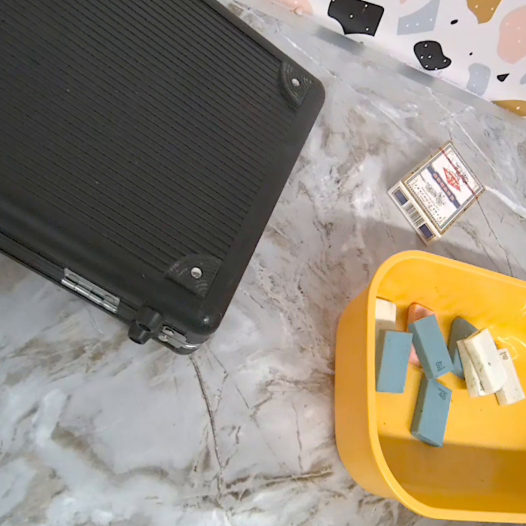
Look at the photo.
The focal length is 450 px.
[request] Can you confirm whether the small flat packet is narrower than 10 centimetres?
Options: Yes | No
[reply] Yes
[request] To be placed on the blue eraser, does the small flat packet have to go down or up in the frame?
Options: down | up
[reply] down
[request] Toward which side of the image, left or right, must the small flat packet move to be horizontally centred?
Options: left | right
[reply] left
